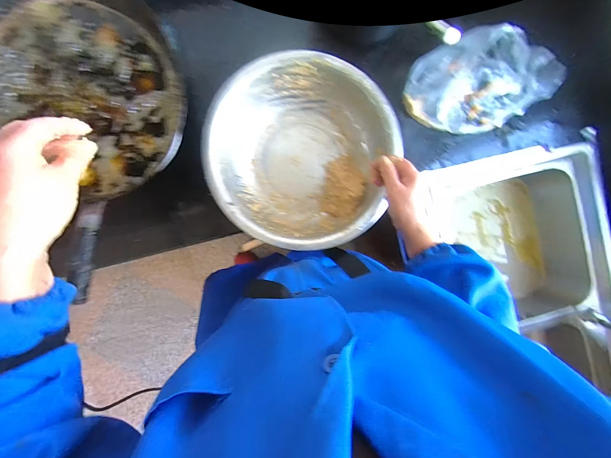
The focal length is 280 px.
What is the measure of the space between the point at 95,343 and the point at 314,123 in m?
1.475

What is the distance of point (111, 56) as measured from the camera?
1.578 ft

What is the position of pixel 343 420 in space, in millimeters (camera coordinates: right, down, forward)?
(22, 112, 164)

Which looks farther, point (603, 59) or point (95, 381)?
point (95, 381)

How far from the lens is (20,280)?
219 mm

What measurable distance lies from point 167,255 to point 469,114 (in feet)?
4.235

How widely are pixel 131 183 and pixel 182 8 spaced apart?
0.429 metres

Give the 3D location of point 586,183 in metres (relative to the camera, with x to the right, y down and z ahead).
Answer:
(0.660, -0.108, 0.661)

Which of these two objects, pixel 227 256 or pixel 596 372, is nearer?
pixel 596 372

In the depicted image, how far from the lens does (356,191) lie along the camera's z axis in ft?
1.926

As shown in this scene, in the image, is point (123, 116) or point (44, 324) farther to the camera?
point (123, 116)

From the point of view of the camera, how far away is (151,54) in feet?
1.590

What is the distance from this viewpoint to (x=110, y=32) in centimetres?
47.7

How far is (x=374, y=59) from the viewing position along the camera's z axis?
659mm

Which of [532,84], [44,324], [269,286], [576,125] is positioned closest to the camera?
[44,324]

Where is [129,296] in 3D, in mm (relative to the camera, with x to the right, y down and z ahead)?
(-845, 325, 1346)

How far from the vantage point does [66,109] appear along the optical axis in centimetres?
47.6

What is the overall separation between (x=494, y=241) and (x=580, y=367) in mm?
395

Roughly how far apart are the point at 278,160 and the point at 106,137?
1.040 ft

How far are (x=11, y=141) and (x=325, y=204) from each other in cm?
47.5

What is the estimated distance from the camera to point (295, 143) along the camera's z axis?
2.066 ft

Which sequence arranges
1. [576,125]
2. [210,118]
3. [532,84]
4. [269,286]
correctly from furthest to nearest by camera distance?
[576,125] → [532,84] → [210,118] → [269,286]

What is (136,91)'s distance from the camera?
19.19 inches
